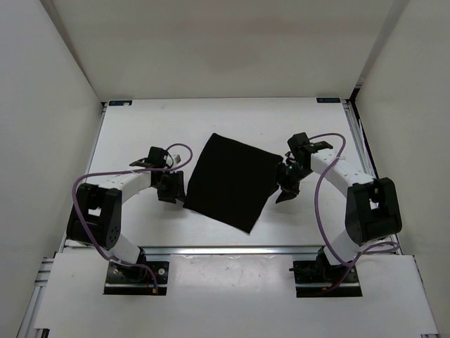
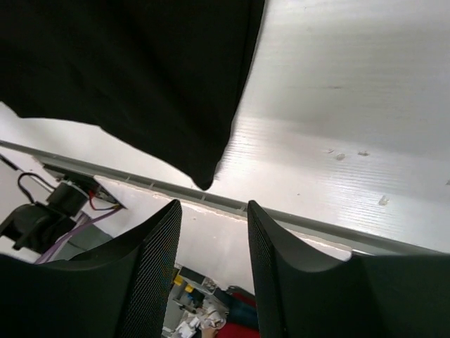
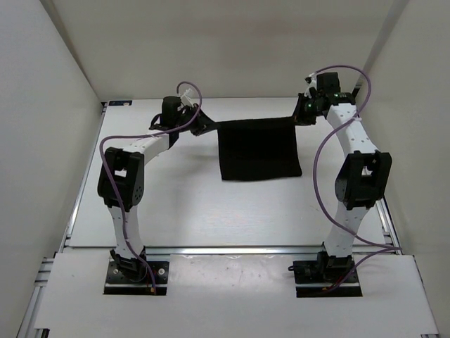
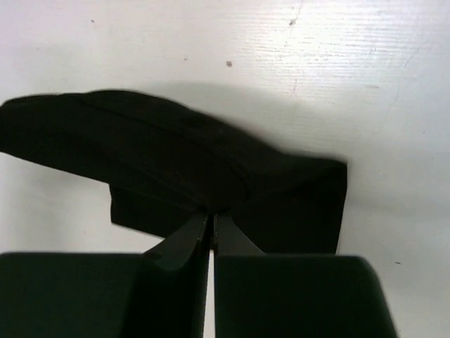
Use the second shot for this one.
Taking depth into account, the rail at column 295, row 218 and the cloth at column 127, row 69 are 20.9 cm apart.
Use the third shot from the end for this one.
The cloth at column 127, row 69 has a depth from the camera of 20.5 cm.
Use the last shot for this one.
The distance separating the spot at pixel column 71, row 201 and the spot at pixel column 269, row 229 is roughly 35.0 cm.
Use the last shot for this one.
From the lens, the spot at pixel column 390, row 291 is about 28.3 cm away.
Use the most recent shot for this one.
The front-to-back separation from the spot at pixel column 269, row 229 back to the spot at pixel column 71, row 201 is 14.8 cm.
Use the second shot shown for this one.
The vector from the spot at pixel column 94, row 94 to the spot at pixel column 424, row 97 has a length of 25.3 cm.
